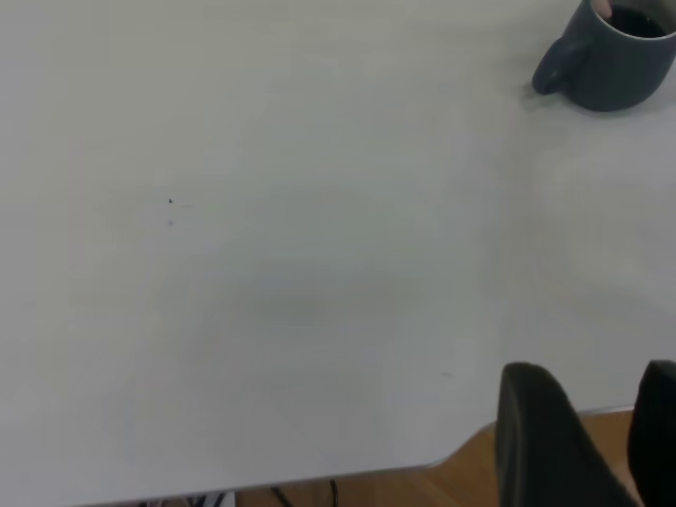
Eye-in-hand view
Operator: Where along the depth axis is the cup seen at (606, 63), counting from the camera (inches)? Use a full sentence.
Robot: The camera is separated from the cup seen at (606, 63) by 21 in.
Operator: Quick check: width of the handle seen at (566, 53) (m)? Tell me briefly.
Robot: The handle seen at (566, 53) is roughly 0.03 m across.
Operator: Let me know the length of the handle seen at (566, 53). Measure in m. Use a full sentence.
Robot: The physical length of the handle seen at (566, 53) comes to roughly 0.06 m.
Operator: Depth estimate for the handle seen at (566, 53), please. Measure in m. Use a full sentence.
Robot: The handle seen at (566, 53) appears at a camera distance of 0.53 m.
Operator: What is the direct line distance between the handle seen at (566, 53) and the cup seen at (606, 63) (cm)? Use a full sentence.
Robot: The direct distance between the handle seen at (566, 53) and the cup seen at (606, 63) works out to 3 cm.
